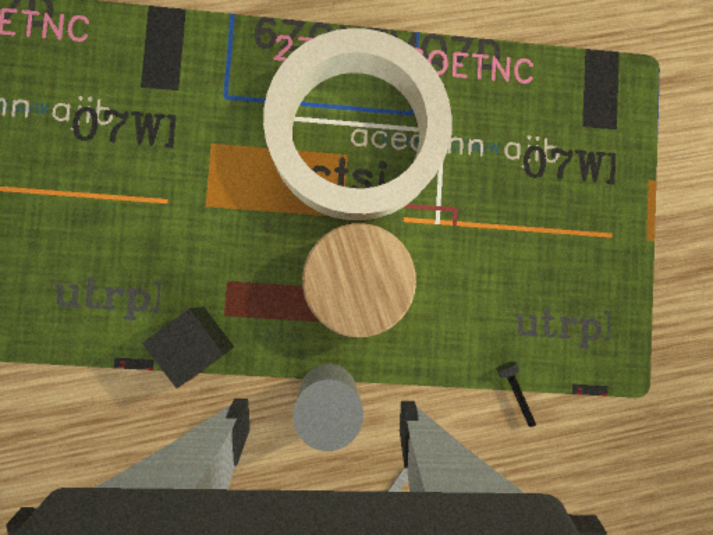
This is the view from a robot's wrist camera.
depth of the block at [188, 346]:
239 millimetres
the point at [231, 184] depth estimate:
274 millimetres
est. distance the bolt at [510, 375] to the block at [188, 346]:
176 millimetres
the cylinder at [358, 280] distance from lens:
248 millimetres
